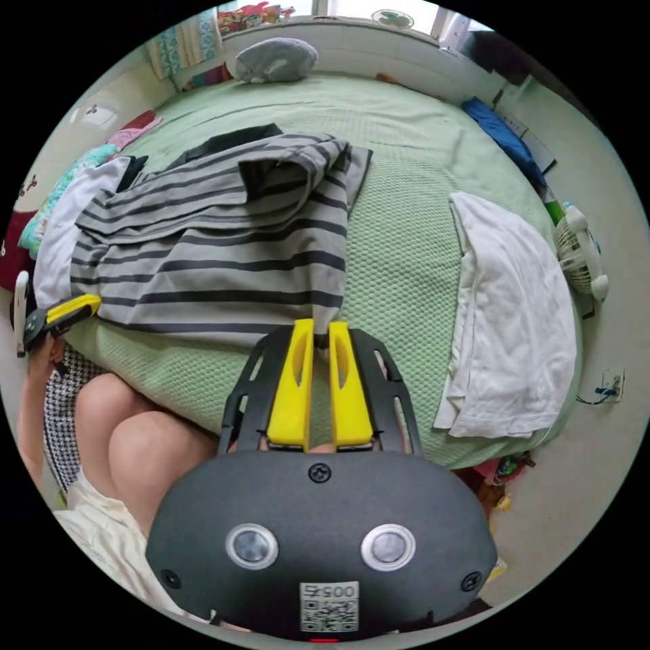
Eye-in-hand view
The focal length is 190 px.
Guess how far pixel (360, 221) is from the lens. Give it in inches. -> Close to 7.9 in.
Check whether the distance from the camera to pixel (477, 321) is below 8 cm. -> No
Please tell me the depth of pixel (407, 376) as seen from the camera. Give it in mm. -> 186 mm or so.
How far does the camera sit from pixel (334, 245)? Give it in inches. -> About 6.6 in from the camera.
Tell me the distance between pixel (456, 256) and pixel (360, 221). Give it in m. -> Around 0.137 m, point to point.
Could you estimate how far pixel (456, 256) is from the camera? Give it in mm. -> It's 209 mm away.
